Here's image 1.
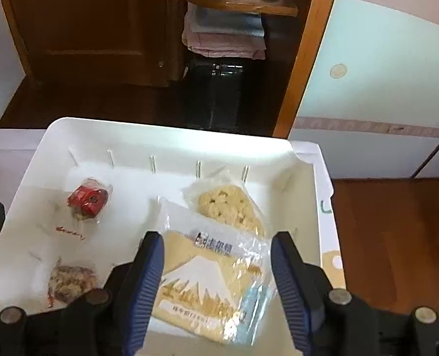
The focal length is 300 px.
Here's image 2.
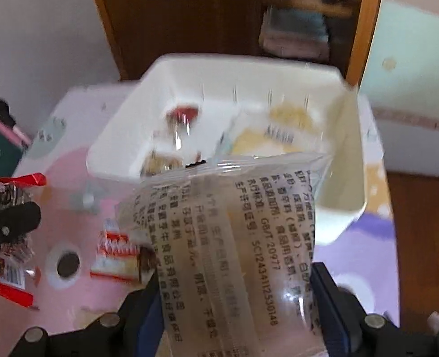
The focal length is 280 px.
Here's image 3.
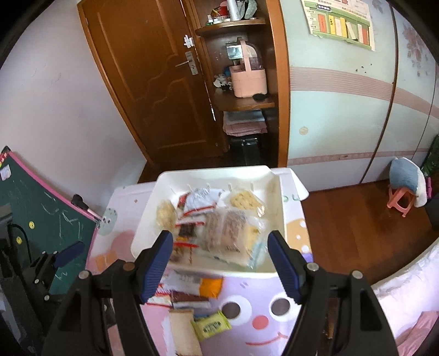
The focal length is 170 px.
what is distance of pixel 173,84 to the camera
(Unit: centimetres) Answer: 109.2 centimeters.
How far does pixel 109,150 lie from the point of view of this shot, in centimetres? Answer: 117.3 centimeters.
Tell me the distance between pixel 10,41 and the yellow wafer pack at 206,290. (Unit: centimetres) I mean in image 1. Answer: 160.3 centimeters.
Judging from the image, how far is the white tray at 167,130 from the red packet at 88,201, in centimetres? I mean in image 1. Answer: 12.8 centimeters.
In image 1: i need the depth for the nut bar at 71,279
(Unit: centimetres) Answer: 28.3 centimeters.
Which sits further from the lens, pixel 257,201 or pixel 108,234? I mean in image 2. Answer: Pixel 108,234.
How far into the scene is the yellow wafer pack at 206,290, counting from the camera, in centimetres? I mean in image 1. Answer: 29.2 centimeters.
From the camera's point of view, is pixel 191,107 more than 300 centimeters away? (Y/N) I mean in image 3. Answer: N.
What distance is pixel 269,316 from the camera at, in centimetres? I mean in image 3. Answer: 25.3 centimeters.
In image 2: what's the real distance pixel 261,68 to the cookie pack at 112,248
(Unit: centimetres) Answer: 33.4 centimeters.
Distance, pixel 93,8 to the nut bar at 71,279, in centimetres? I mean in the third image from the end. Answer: 126.1 centimeters.
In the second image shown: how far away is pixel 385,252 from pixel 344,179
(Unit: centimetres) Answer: 10.8 centimeters.
